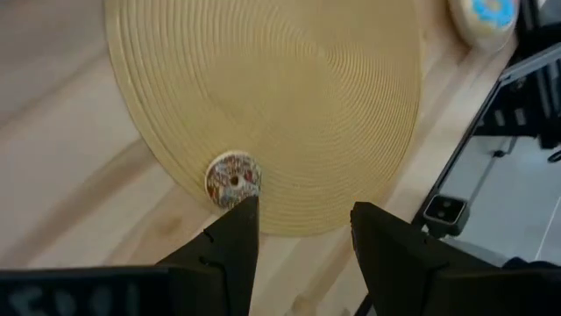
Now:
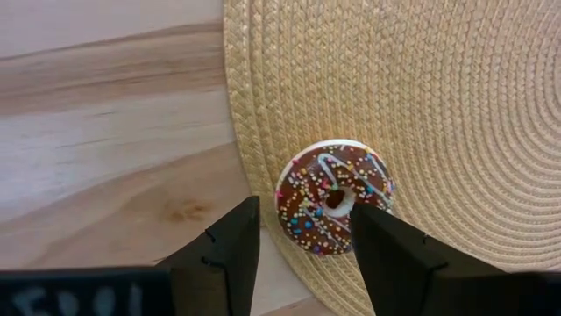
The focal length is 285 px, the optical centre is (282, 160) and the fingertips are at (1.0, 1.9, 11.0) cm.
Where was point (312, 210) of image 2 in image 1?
[225, 191]
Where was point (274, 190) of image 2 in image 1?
[205, 192]
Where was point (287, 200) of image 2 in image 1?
[213, 193]
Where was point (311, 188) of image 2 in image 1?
[219, 182]
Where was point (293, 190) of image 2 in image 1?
[212, 187]
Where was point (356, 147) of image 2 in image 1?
[228, 156]
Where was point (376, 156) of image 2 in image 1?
[240, 153]
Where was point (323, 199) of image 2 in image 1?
[228, 184]
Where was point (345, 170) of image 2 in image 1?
[229, 168]
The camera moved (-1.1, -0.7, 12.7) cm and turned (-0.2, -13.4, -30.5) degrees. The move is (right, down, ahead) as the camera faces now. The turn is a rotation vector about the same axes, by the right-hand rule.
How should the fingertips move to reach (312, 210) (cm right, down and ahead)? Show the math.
Same point in image 1: (225, 191)
Lens distortion: small
Without the rotation = (225, 191) rotated by (0.2, 13.4, 30.5) degrees = (282, 174)
Disparity in y = 174 − 210 = -36 px
Pixels from centre = 174 − 160 = 14 px
Depth = (focal length × move down − pixels from centre × move ahead) ÷ disparity = (285 × (-0.7) − 14 × 12.7) ÷ (-36) = (-199.5 − 177.8) ÷ (-36) = -377.3 ÷ (-36) = 10.5 cm
Right of the camera = (x − centre x) × depth ÷ focal length = (312 − 282) × 10.5 ÷ 285 = 1.1 cm
Down from the camera = (y − centre y) × depth ÷ focal length = (210 − 160) × 10.5 ÷ 285 = 1.8 cm
From the fingertips = (right, down, depth) − fingertips = (1.1, 1.8, 10.5) − (1.0, 1.9, 11.0) = (0.1, -0.1, -0.5) cm
Is that point where the fingertips would close? yes
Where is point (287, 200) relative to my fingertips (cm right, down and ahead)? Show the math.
Same point in image 1: (213, 193)
Lens distortion: small
Without the rotation = (213, 193) rotated by (0.2, 13.4, 30.5) degrees = (271, 170)
Disparity in y = 170 − 200 = -30 px
Pixels from centre = 170 − 160 = 10 px
Depth = (focal length × move down − pixels from centre × move ahead) ÷ disparity = (285 × (-0.7) − 10 × 12.7) ÷ (-30) = (-199.5 − 127) ÷ (-30) = -326.5 ÷ (-30) = 10.9 cm
Right of the camera = (x − centre x) × depth ÷ focal length = (287 − 282) × 10.9 ÷ 285 = 0.2 cm
Down from the camera = (y − centre y) × depth ÷ focal length = (200 − 160) × 10.9 ÷ 285 = 1.5 cm
From the fingertips = (right, down, depth) − fingertips = (0.2, 1.5, 10.9) − (1.0, 1.9, 11.0) = (-0.8, -0.4, -0.1) cm
Is that point where the fingertips would close? yes
